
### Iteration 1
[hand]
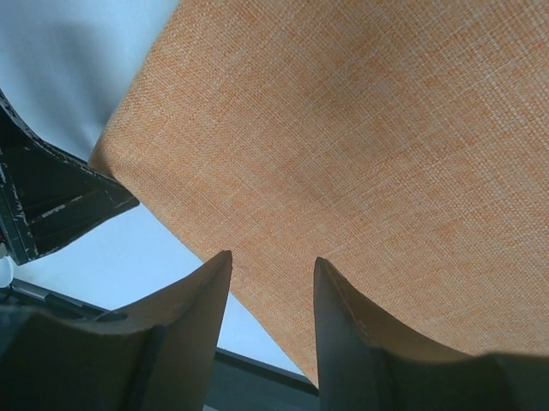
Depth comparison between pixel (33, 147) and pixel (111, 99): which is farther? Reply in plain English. The more distant is pixel (111, 99).
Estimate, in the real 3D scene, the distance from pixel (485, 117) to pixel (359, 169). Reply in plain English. Around 66 millimetres.
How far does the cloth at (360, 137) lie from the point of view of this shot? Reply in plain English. About 186 millimetres from the camera.

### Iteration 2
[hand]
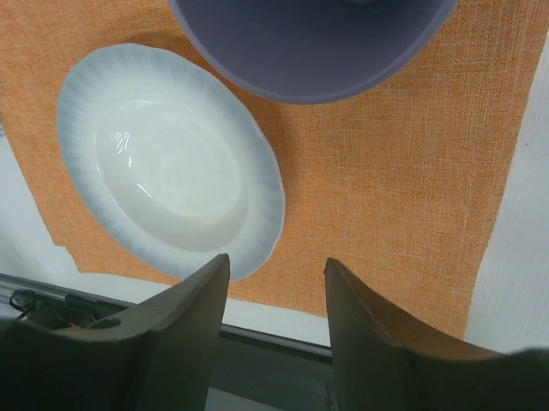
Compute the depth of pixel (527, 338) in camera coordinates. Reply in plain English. Depth: 278 millimetres.
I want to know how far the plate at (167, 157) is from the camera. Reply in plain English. 291 millimetres from the camera.
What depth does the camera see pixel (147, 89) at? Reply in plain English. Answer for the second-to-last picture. Roughly 200 millimetres from the viewpoint.
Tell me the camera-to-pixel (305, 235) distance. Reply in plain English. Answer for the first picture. About 234 millimetres.

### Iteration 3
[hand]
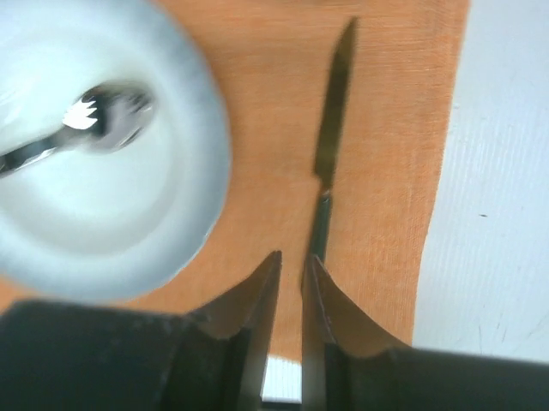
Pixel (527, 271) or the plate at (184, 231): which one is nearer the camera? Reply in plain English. That's the plate at (184, 231).
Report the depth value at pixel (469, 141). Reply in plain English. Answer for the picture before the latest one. The depth is 203 millimetres.
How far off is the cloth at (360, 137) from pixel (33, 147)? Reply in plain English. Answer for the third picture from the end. That's roughly 186 millimetres.
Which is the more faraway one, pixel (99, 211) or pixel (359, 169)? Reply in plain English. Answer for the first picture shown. Pixel (99, 211) is the farther one.
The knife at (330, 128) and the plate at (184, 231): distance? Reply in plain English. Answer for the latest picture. About 123 millimetres apart.
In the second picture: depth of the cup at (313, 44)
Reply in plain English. The cup at (313, 44) sits about 127 millimetres away.
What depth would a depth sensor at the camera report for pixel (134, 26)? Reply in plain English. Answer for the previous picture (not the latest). Somewhere near 246 millimetres.
